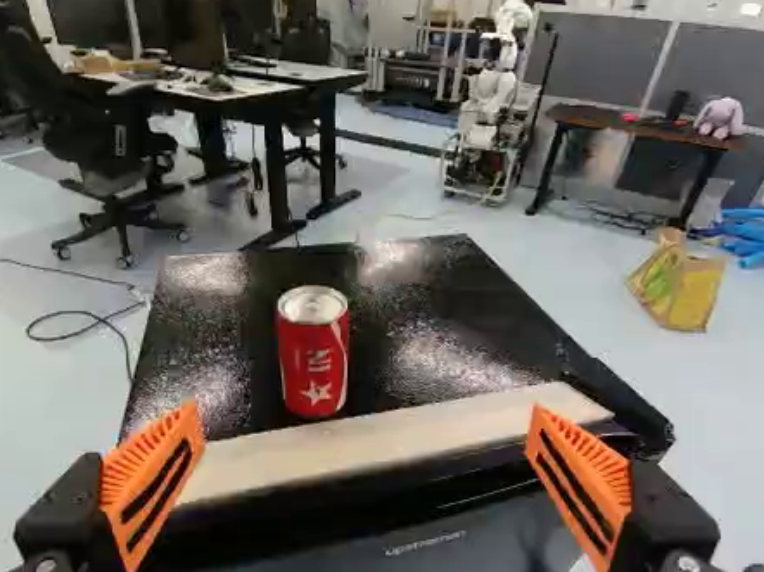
Hey, how wide's the red can located at column 310, row 324?
5 cm
What is the longest dimension of the red can located at column 310, row 324?
12 cm
depth of the pale strip located at column 256, row 462
33 cm
Need depth of the red can located at column 310, row 324 from the camera.
31 cm
the depth at the white star located at column 318, row 393?
35 cm
